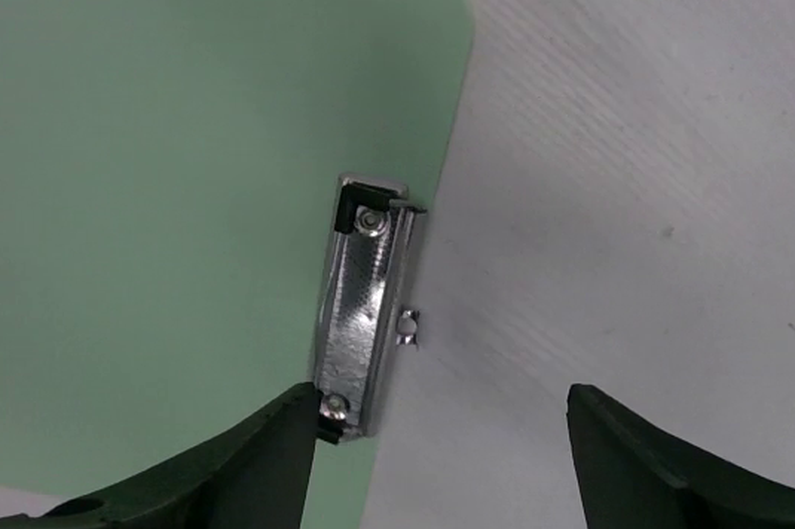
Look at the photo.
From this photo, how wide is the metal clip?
I'd estimate 2.6 centimetres.
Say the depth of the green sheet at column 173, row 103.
17.7 centimetres, roughly.
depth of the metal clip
It's roughly 18.4 centimetres from the lens.
